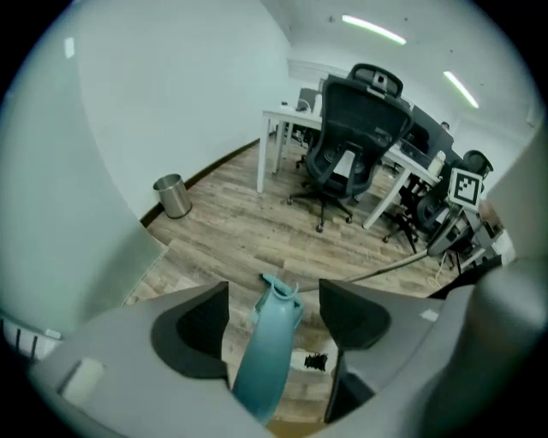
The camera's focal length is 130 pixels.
How far into the scene is point x=165, y=239, counting from the camera? In meters, please.
about 0.789m

Work out how much farther point x=294, y=102 lies from the camera than point x=300, y=152 does. In meters, please.
about 0.720m

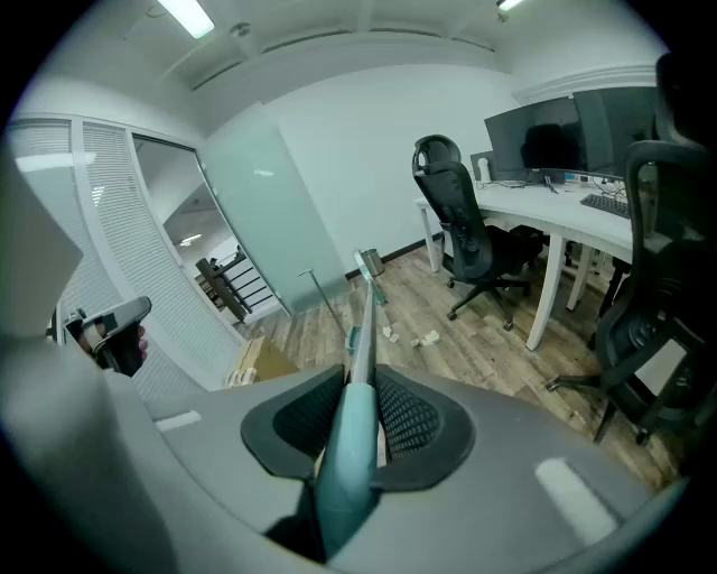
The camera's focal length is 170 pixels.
How far into the scene is point x=333, y=165, counting from the camera? In meters, please.
about 1.722m

Work out how much farther point x=413, y=225 lies from the camera than point x=487, y=235 does. In meters, please.
about 1.509m

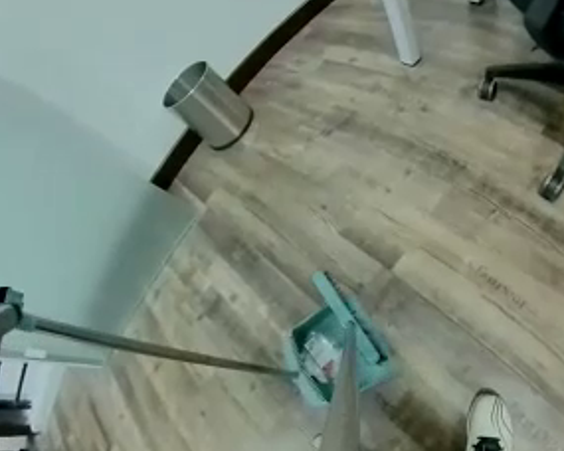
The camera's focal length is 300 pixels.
How far into the scene is point x=466, y=372, counting from the camera? In meters, please.
about 0.535m

Work out how much farther point x=549, y=91 lies from the camera than point x=519, y=242 does. In meters, please.
about 0.130m

